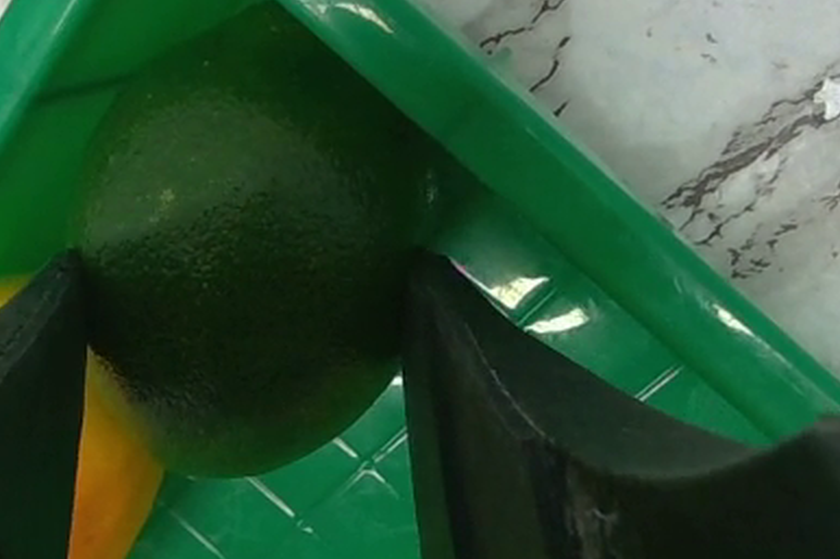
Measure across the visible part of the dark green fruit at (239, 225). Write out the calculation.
Actual size ≈ 6.6 cm
Edges: (138, 79), (366, 406)
Size in pixels = sqrt((366 - 138)^2 + (406 - 79)^2) = 399 px
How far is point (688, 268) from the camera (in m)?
0.110
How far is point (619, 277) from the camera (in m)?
0.112
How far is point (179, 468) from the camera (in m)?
0.146
